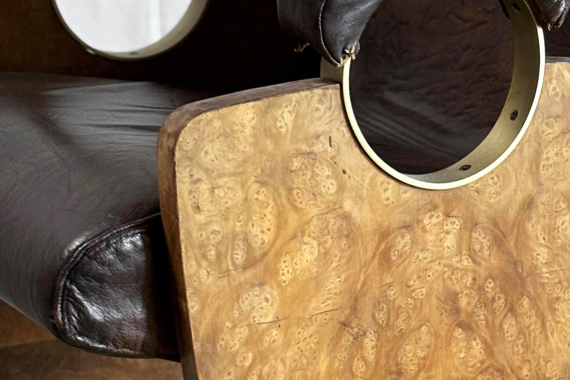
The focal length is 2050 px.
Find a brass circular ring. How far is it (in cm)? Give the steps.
Location: (509, 111)
Opposite edges: (397, 179), (539, 25)
Span in pixels = √((539 − 397)² + (179 − 25)²) = 209 px
Physical span ≈ 16.3 cm
Depth = focal length × physical span ÷ span in pixels = 2050 × 16.3 ÷ 209 = 159.9 cm
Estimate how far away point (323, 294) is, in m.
1.567
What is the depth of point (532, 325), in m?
1.672
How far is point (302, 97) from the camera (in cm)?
151.2
